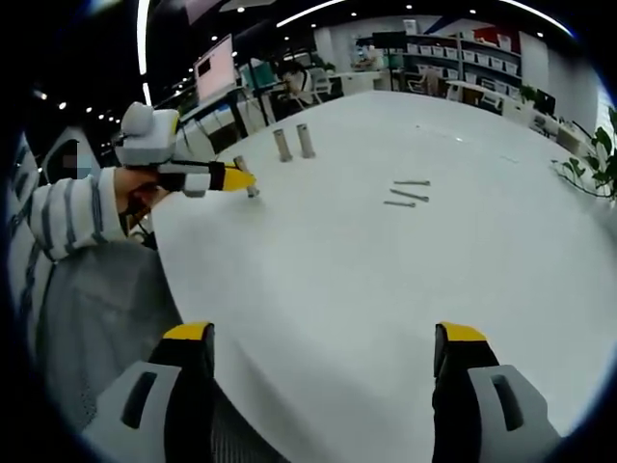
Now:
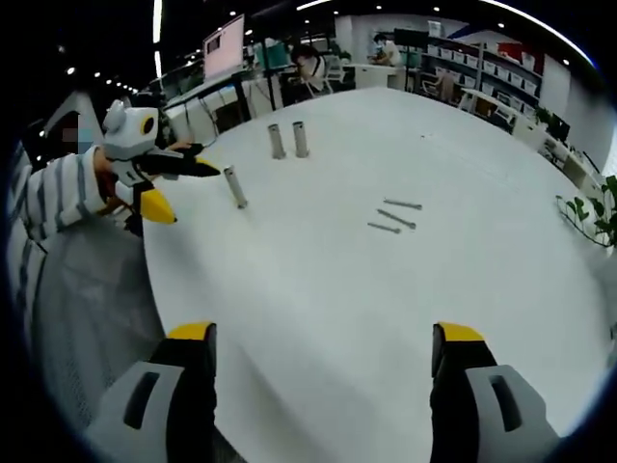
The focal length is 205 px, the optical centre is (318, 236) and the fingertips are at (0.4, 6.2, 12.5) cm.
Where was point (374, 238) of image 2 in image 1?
[391, 214]
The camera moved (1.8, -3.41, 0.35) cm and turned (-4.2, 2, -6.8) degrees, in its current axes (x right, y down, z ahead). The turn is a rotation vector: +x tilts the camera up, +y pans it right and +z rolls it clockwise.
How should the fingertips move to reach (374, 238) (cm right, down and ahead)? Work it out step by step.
Same point in image 1: (391, 214)
Lens distortion: small
Corrected for the turn = (391, 214) rotated by (4.2, -2, 6.8) degrees = (387, 207)
Disparity in y = 207 - 238 = -31 px
Pixels from centre = 207 - 236 = -29 px
Depth = (focal length × move down - pixels from centre × move ahead) / disparity = (205 × (-3.41) - (-29) × 0.35) / (-31) = (-699.05 - (-10.15)) / (-31) = -688.9 / (-31) = 22.2 cm
Right of the camera ≈ 6.3 cm
Down from the camera ≈ 0.3 cm
From the fingertips = (right, down, depth) - fingertips = (6.3, 0.3, 22.2) - (0.4, 6.2, 12.5) = (5.9, -5.9, 9.7) cm
Between the fingers? no
